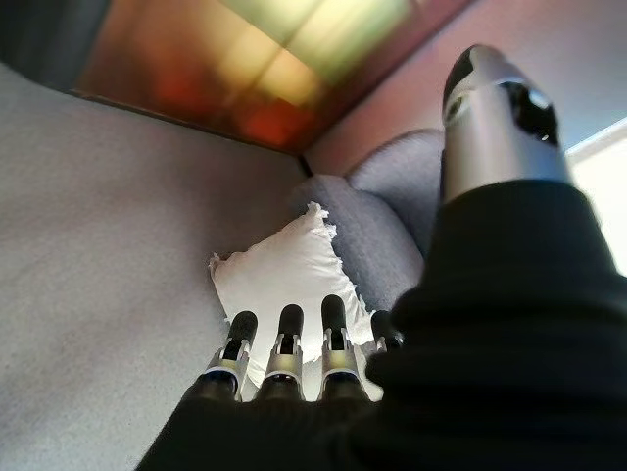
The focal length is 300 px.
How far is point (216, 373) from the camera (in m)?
0.10
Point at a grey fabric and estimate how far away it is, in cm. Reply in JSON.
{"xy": [399, 172], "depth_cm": 107.5}
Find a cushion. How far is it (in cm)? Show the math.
Location: (292, 267)
Opposite edges: (227, 318), (342, 271)
Span in pixels = sqrt((342 - 227)^2 + (318 - 271)^2) = 124 px
Actual span: about 32.9 cm
Distance = focal length * actual span / span in pixels = 300 * 32.9 / 124 = 79.6 cm
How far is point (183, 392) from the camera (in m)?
0.67
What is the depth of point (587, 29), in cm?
102.4
